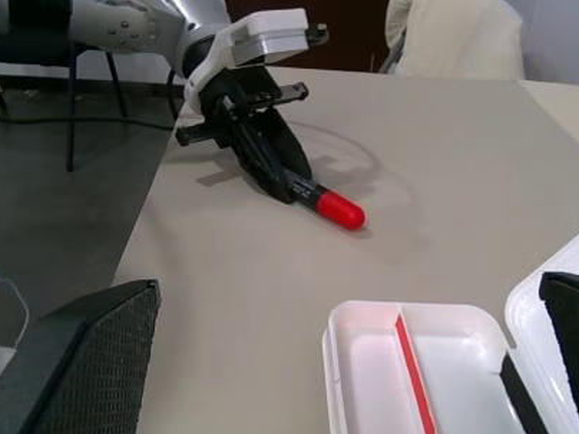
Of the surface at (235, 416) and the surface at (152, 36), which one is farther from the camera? Between the surface at (235, 416) and the surface at (152, 36), the one that lies farther from the camera is the surface at (152, 36).
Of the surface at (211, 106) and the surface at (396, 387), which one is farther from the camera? Between the surface at (211, 106) and the surface at (396, 387), the one that lies farther from the camera is the surface at (211, 106).
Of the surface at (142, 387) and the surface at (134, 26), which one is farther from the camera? Between the surface at (142, 387) and the surface at (134, 26), the one that lies farther from the camera is the surface at (134, 26).
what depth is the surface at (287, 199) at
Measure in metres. The estimated depth of the surface at (287, 199) from the camera is 0.405 m.
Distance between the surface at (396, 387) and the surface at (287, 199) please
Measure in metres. The 3D distance between the surface at (396, 387) and the surface at (287, 199) comes to 0.174 m.
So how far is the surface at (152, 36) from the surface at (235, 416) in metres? As the crow flies, the surface at (152, 36) to the surface at (235, 416) is 0.297 m.
